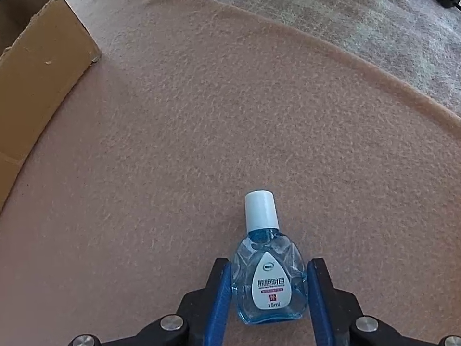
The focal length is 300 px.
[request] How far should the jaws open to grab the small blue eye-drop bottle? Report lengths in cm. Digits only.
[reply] 2.7
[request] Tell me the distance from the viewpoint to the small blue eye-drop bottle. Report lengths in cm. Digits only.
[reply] 11.1
